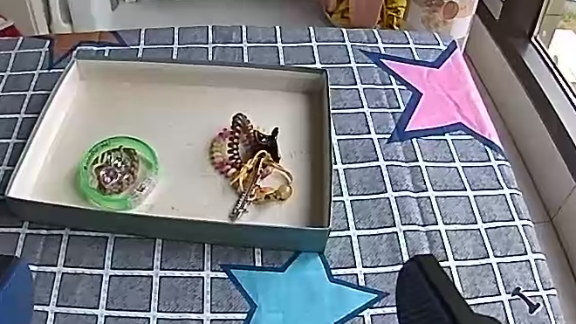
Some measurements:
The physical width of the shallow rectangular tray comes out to 12 inches.
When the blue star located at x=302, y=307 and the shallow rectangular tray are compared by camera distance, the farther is the shallow rectangular tray.
